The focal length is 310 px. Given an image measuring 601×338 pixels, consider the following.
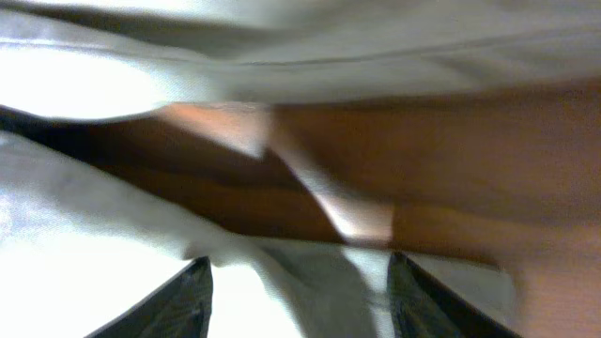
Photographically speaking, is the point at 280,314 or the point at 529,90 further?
the point at 280,314

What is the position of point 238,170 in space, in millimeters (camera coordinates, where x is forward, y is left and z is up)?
(99, 19, -1)

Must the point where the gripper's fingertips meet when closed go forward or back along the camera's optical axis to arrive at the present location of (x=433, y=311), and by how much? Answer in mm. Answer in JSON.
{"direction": "back", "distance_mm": 31}

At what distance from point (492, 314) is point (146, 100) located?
0.445 ft

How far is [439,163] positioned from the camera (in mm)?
92

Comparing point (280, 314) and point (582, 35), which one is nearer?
point (582, 35)

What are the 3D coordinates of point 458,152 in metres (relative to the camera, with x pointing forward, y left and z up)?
(0.090, -0.048, 0.005)

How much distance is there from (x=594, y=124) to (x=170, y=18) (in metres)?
0.123

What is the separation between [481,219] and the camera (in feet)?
0.310

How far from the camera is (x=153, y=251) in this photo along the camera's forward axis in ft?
0.339

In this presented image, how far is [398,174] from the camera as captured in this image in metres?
0.094

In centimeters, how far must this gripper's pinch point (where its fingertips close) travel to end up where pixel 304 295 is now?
1.5

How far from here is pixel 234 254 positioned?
0.334 ft

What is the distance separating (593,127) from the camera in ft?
0.271

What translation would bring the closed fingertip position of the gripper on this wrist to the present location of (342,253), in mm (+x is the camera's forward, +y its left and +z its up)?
(6, -15, 7)

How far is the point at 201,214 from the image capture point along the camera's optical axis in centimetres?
10.6

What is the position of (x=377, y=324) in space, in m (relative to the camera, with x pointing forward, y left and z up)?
(0.108, -0.028, -0.056)

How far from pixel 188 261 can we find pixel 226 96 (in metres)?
0.057

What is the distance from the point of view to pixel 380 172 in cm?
9.4

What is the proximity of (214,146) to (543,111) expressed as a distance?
0.096m

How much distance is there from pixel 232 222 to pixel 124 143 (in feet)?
0.149

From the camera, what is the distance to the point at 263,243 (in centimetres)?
10.4

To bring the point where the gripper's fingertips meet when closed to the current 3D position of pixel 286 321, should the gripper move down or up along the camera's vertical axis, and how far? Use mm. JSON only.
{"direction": "down", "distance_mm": 19}

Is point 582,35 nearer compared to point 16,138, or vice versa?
point 582,35
